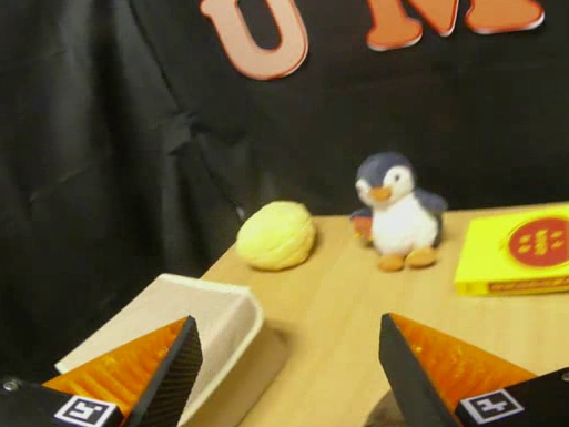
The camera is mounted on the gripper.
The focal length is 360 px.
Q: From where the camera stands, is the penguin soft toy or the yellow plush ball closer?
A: the penguin soft toy
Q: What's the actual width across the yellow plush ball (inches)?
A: approx. 6 inches
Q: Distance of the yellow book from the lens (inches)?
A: approx. 17 inches
